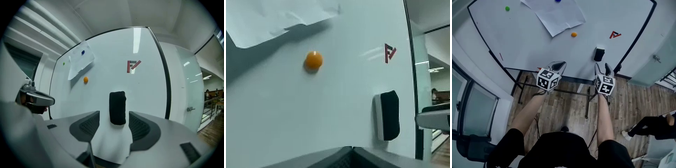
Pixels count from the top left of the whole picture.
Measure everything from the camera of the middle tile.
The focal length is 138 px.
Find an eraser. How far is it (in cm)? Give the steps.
Pixel: (386, 115)
Edge pixels: (374, 116), (398, 116)
Span in pixels = 398 - 374 = 24 px
Actual span ≈ 5.6 cm
Distance = focal length * actual span / span in pixels = 138 * 5.6 / 24 = 32.2 cm
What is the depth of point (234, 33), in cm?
13.6
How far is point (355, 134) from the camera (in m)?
0.274
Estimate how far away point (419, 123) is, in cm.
22.6
